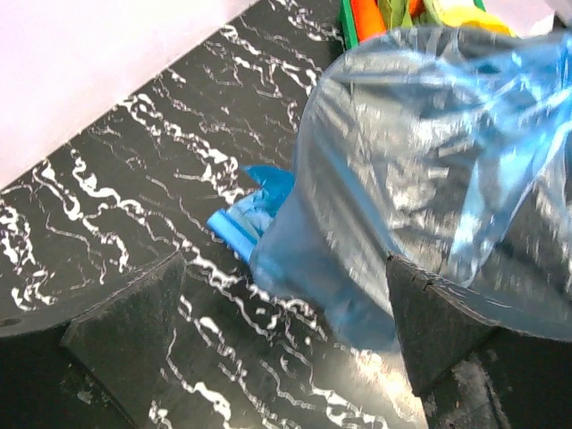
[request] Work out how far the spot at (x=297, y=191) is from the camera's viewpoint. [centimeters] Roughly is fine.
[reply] 21 centimeters
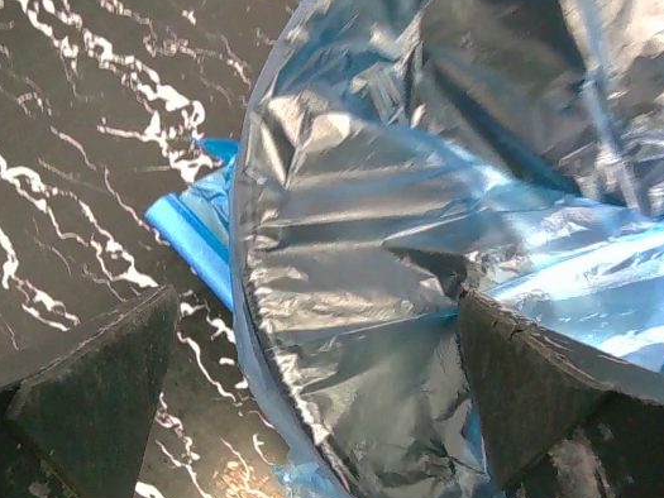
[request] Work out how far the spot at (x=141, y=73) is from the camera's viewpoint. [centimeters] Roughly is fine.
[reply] 43 centimeters
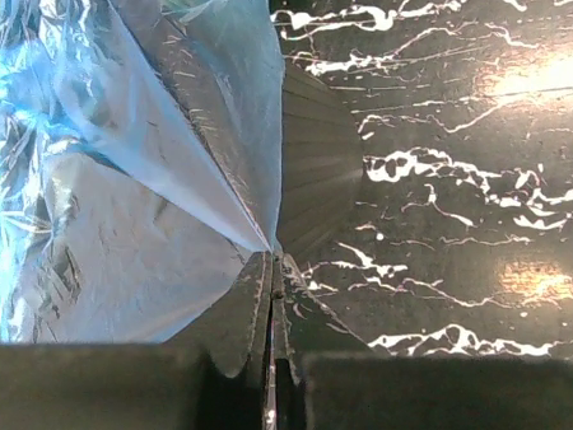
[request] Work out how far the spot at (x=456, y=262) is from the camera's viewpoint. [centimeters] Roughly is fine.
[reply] 43 centimeters
